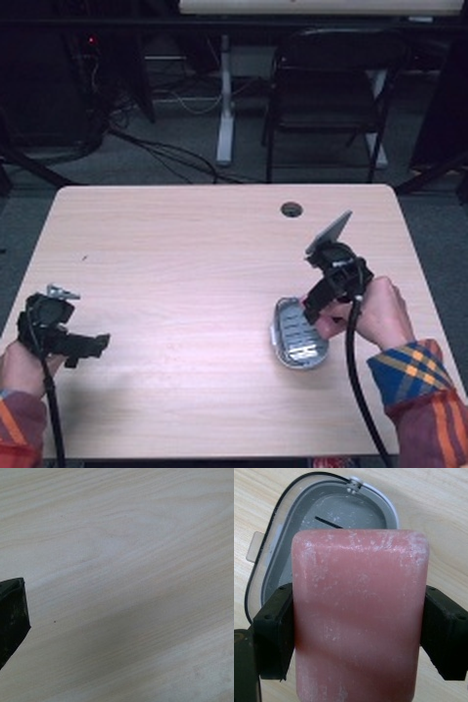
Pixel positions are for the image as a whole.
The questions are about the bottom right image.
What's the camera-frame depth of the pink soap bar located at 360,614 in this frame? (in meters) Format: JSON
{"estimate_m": 0.077}
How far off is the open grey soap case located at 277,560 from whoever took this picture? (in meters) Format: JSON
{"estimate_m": 0.167}
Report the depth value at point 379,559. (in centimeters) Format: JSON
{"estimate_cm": 7.3}
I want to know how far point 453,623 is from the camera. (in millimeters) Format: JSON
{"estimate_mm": 71}
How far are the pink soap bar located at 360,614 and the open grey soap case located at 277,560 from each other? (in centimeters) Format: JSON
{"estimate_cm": 11.3}
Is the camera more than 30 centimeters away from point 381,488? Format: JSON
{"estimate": false}
